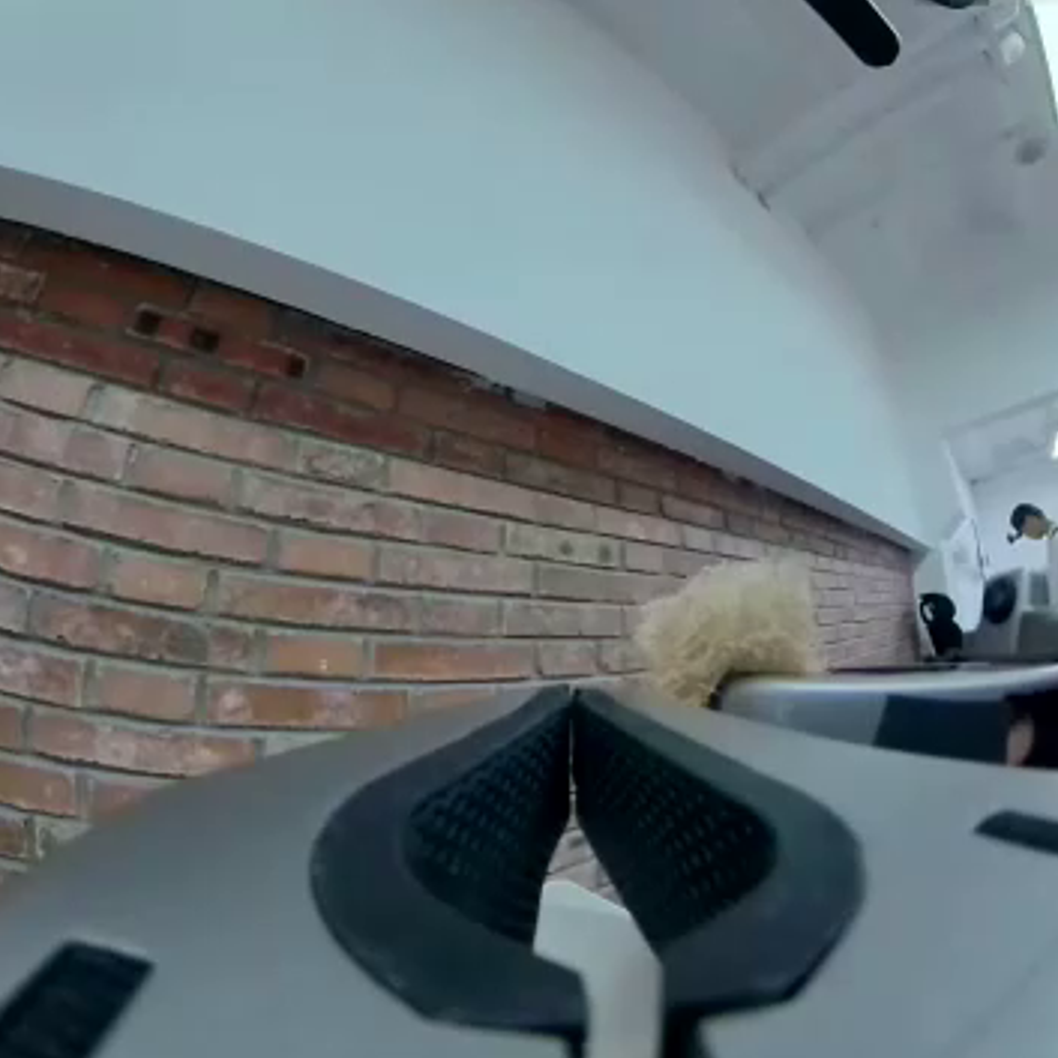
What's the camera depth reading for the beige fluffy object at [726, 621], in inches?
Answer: 5
